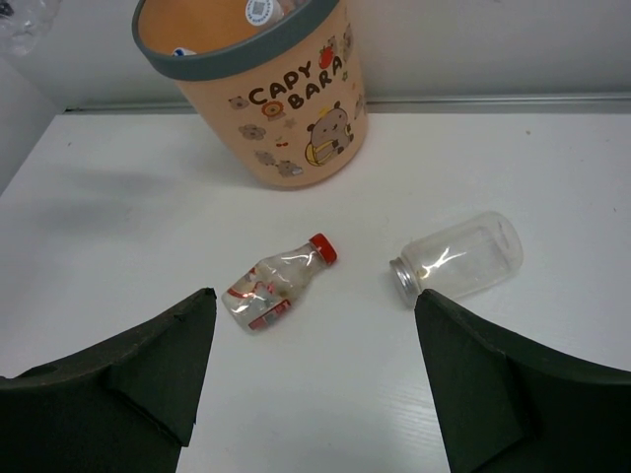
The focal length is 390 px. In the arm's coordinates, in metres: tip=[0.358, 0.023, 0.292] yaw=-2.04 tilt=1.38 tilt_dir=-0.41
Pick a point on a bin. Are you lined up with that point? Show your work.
Bin: pixel (287, 109)
Going straight down, the gripper lands at: (402, 400)
Gap right in the image ≈ -0.075 m
Gap up in the image ≈ 0.280 m
Image right, in the arm's axes = (cos(yaw), sin(yaw)) = (cos(-2.04), sin(-2.04)) = (-0.452, -0.892)
Image up, in the arm's axes = (-sin(yaw), cos(yaw)) = (0.892, -0.452)
Move = gap right × image right + gap up × image up = -0.075 × (-0.452, -0.892) + 0.280 × (0.892, -0.452) = (0.284, -0.060) m
New position = tip + move = (0.358, 0.023) + (0.284, -0.060) = (0.642, -0.037) m
Distance to move = √(0.284² + (-0.060)²) = 0.290 m
Lined up (within 0.02 m)? 0.290 ≥ 0.02, so no
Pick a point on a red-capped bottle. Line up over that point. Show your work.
Red-capped bottle: pixel (281, 286)
Going straight down, the gripper lands at: (402, 400)
Gap right in the image ≈ -0.126 m
Gap up in the image ≈ 0.131 m
Image right, in the arm's axes = (cos(yaw), sin(yaw)) = (cos(-2.04), sin(-2.04)) = (-0.452, -0.892)
Image up, in the arm's axes = (-sin(yaw), cos(yaw)) = (0.892, -0.452)
Move = gap right × image right + gap up × image up = -0.126 × (-0.452, -0.892) + 0.131 × (0.892, -0.452) = (0.174, 0.053) m
New position = tip + move = (0.358, 0.023) + (0.174, 0.053) = (0.532, 0.076) m
Distance to move = √(0.174² + 0.053²) = 0.182 m
Lined up before the move (within 0.02 m)? 0.182 ≥ 0.02, so no
